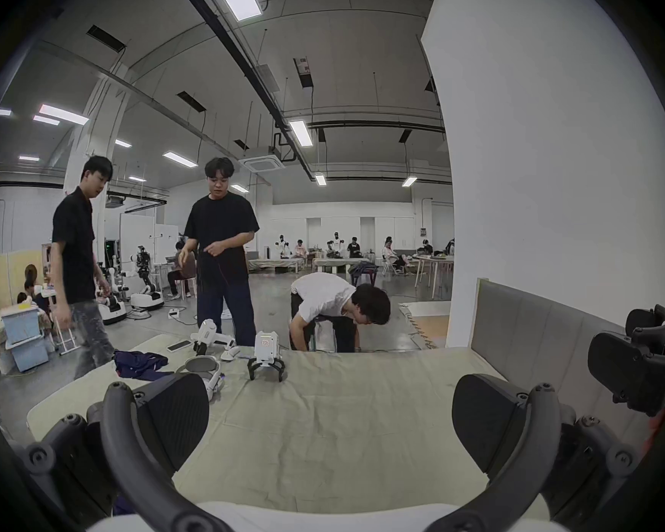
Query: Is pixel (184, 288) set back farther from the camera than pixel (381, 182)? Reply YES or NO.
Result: NO
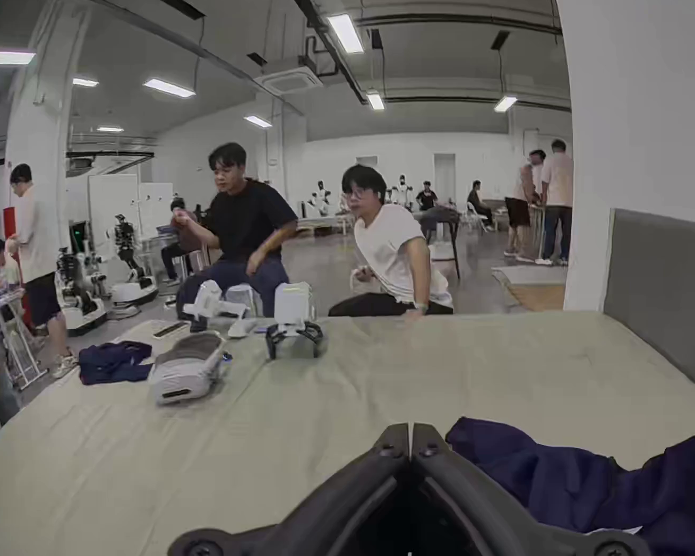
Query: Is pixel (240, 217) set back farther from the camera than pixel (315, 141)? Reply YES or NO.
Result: NO
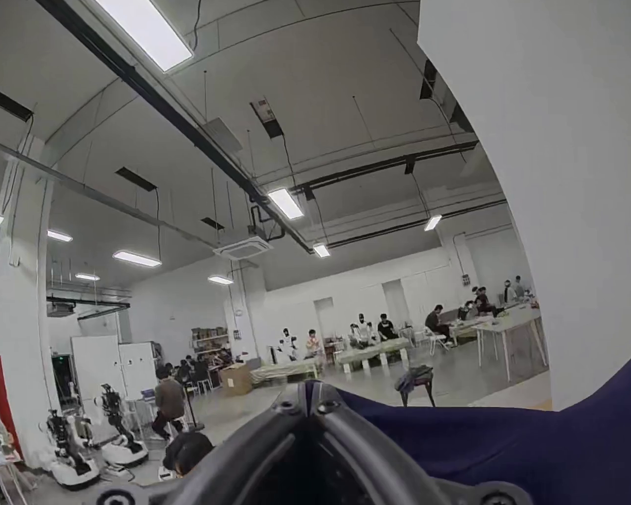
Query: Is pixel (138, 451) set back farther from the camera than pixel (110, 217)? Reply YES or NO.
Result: NO
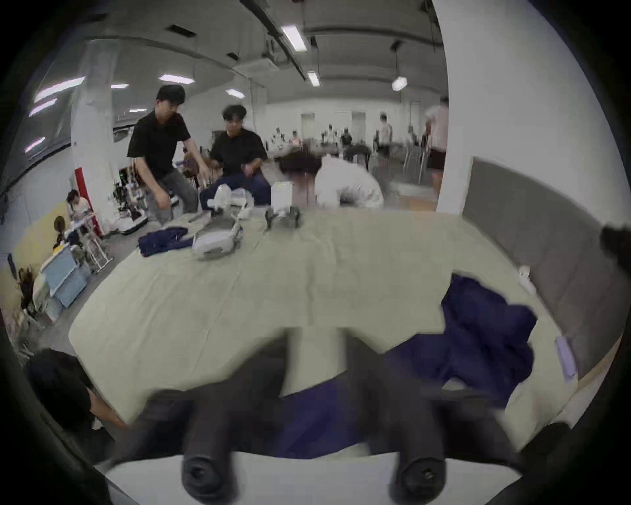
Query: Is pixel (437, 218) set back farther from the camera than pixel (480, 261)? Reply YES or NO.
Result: YES
